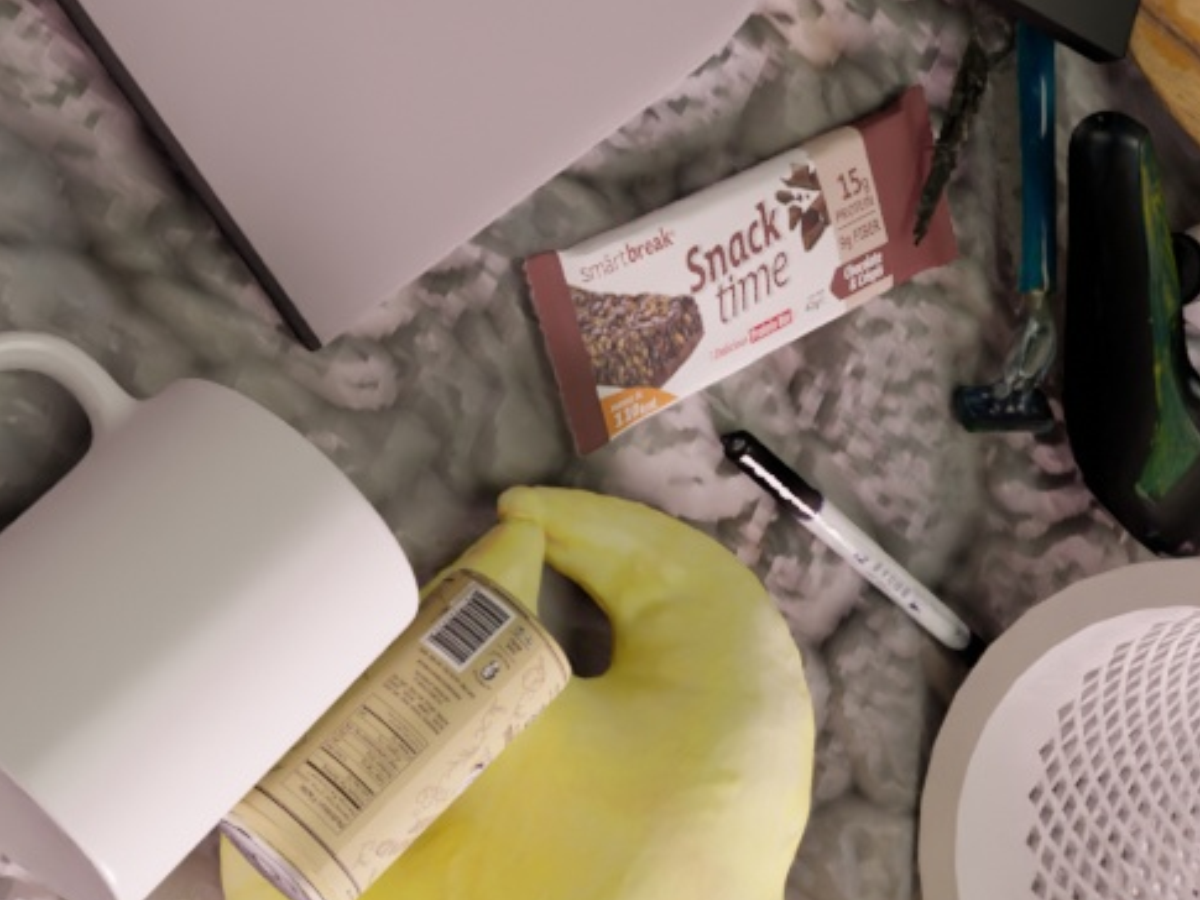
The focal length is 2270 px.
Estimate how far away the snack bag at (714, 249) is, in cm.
63.8
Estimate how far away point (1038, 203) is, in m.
0.702
